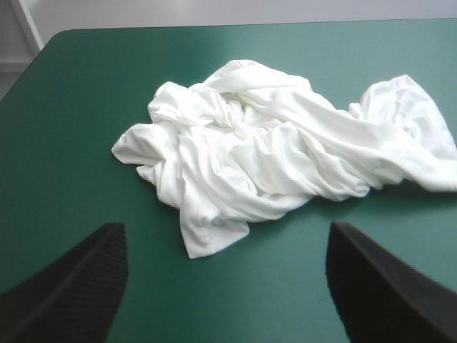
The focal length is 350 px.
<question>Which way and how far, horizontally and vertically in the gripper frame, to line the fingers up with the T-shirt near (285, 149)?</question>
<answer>Right 60 millimeters and down 47 millimeters.</answer>
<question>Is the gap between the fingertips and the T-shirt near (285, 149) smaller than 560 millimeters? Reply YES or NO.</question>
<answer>YES.</answer>
